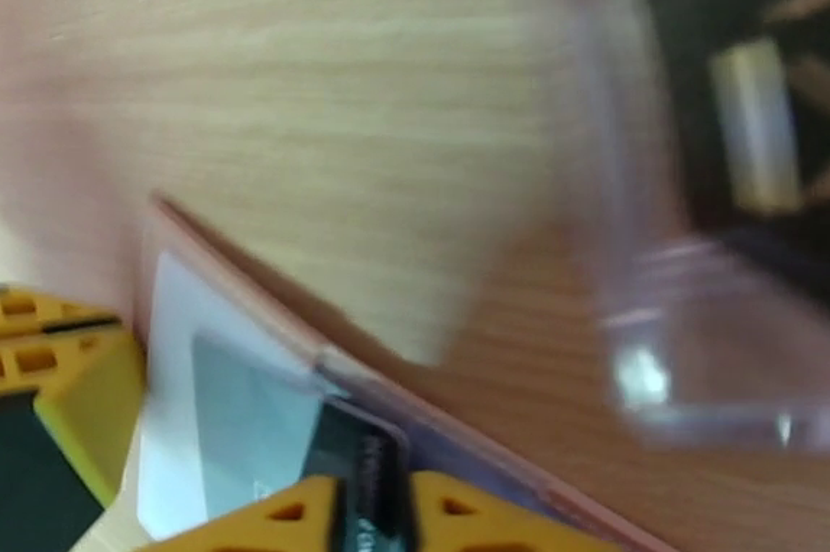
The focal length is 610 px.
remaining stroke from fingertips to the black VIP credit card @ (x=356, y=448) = 1 centimetre
